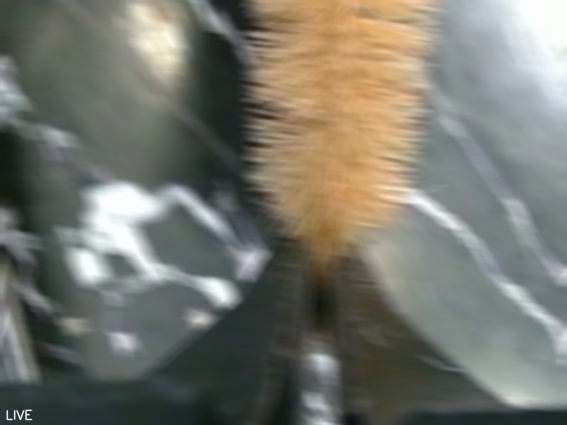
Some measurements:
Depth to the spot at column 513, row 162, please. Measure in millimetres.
153mm
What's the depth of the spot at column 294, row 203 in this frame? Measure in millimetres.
125mm
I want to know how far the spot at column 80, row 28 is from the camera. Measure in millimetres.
141mm
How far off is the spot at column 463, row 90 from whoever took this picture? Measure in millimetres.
146mm
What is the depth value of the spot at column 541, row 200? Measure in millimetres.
157mm
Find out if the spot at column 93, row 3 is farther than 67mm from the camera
yes
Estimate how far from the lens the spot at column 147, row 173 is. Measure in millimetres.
155mm
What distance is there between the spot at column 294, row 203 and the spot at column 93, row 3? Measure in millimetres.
50mm
